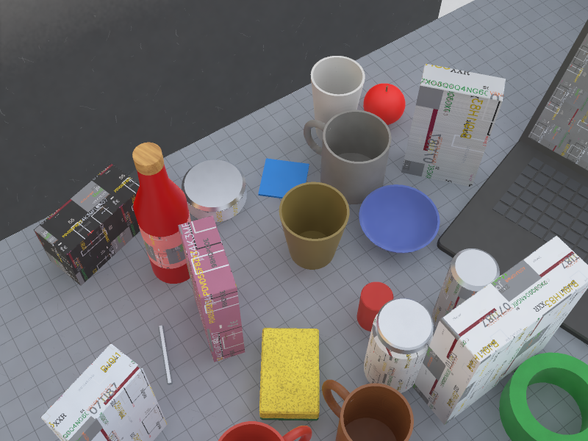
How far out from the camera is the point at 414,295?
0.95 metres

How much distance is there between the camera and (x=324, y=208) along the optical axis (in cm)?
95.4

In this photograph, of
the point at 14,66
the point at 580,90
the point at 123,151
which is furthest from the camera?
the point at 123,151

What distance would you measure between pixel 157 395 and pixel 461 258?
0.38 meters

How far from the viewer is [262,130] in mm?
1087

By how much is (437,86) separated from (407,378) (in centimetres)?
34.4

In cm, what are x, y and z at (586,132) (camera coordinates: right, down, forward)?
(39.4, -11.8, 101.6)

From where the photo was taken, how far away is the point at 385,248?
37.41 inches

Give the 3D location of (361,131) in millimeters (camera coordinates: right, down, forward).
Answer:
(91, -121, 1019)

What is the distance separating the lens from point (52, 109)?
1.20m

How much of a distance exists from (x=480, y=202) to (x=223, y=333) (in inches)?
15.66

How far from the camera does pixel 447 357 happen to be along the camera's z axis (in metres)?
0.76

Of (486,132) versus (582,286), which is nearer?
(582,286)

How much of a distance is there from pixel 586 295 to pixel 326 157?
0.37m

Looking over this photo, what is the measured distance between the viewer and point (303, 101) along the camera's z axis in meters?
1.12

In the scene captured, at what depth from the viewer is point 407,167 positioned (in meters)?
1.04

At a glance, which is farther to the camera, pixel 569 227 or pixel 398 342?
pixel 569 227
